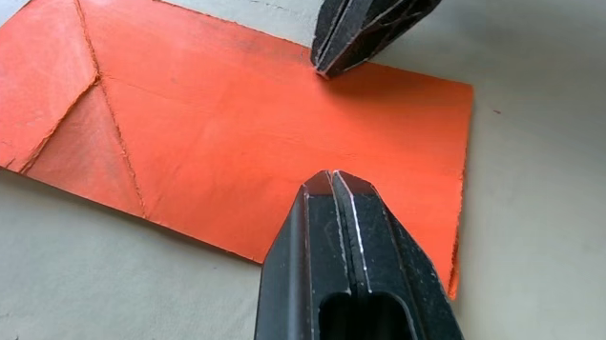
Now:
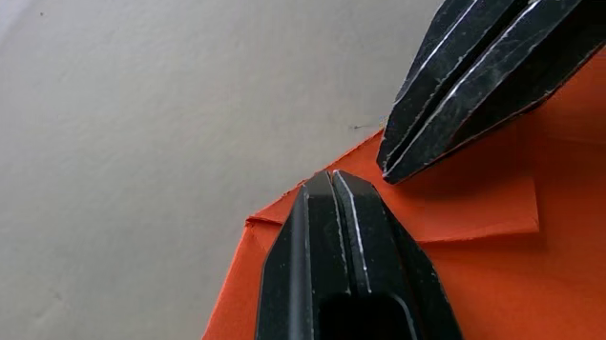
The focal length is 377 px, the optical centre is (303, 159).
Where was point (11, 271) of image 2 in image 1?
out of view
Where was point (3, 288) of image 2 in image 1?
out of view
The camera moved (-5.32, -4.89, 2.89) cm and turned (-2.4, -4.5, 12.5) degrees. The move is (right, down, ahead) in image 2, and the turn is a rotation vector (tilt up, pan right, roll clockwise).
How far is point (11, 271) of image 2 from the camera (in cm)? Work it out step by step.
Match in image 1: out of view, so can't triangulate
Estimated depth ~ 10.7 cm
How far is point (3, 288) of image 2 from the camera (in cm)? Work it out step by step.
Match in image 1: out of view, so can't triangulate
Estimated depth ~ 10.5 cm
